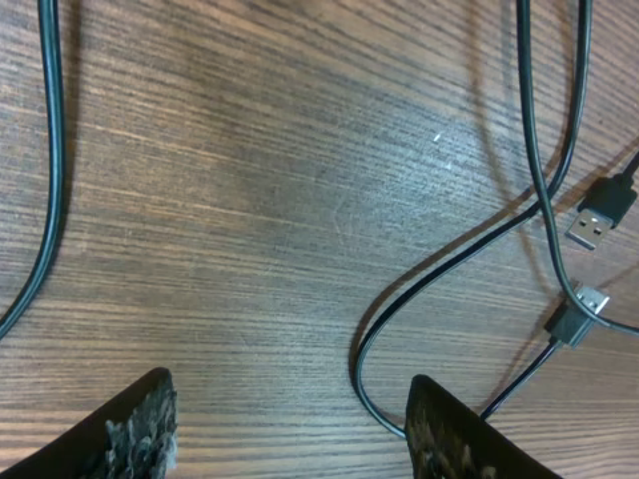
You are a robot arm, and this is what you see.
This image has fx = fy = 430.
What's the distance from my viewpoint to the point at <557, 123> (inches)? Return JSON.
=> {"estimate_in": 6.4}
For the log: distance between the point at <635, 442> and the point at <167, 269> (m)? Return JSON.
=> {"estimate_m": 0.372}
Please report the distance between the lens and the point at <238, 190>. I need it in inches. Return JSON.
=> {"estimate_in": 4.8}
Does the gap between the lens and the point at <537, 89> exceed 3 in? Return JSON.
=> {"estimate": true}
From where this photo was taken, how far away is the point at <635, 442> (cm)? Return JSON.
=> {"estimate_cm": 32.7}
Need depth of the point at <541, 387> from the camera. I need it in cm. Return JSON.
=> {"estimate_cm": 23.8}
